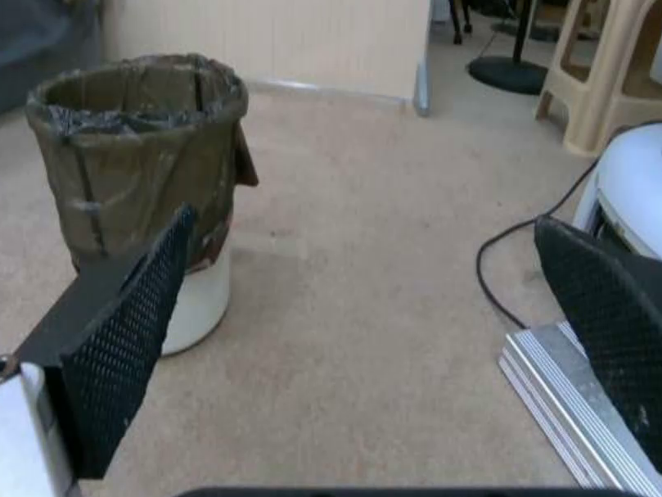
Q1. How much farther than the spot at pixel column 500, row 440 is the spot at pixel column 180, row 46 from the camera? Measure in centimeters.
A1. 98.3 centimeters

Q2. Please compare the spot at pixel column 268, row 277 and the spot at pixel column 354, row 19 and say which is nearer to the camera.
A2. the spot at pixel column 268, row 277

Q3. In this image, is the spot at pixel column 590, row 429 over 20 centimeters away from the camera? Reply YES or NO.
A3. YES

